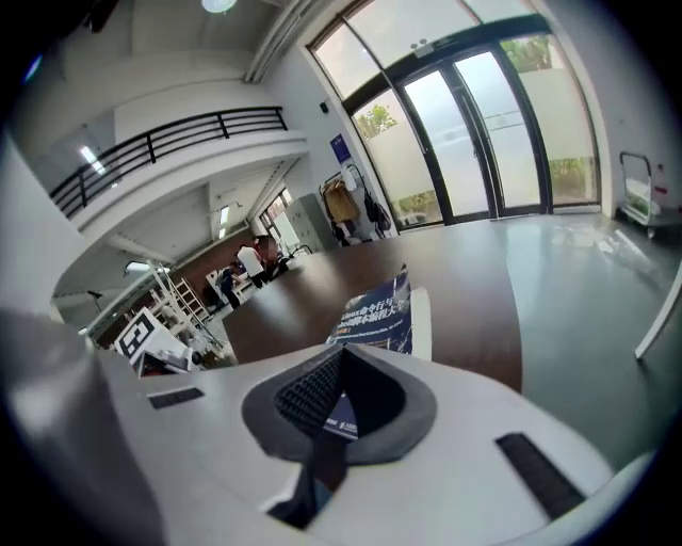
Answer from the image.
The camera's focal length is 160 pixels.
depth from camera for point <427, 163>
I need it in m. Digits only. 2.05
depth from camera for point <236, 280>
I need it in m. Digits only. 3.90
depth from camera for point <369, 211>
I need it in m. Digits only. 2.48
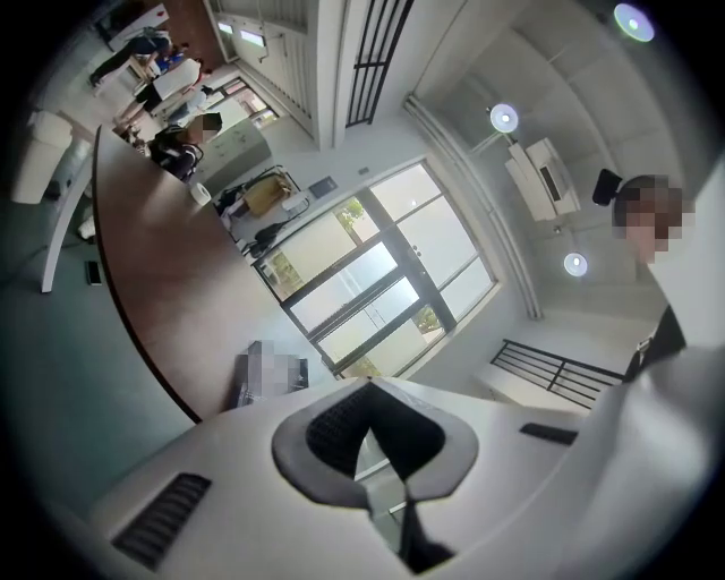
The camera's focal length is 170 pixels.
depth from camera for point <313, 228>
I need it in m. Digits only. 3.01
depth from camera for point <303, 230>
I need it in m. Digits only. 2.97
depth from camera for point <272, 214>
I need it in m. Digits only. 2.52
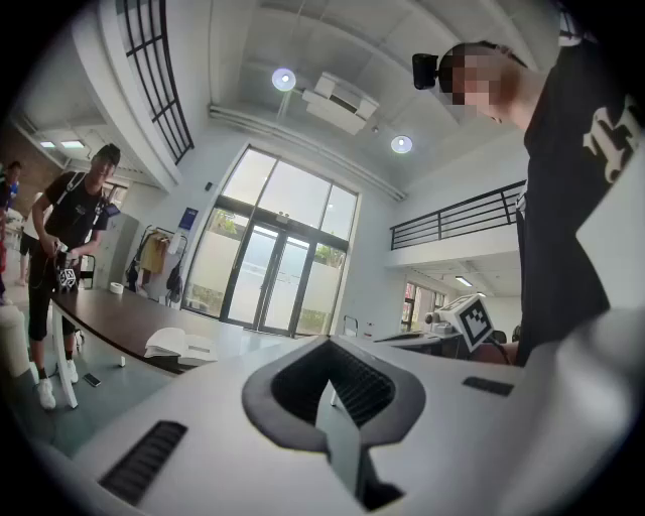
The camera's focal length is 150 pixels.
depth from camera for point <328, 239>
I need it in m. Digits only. 3.92
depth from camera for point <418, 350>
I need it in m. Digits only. 0.18
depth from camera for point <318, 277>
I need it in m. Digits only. 3.74
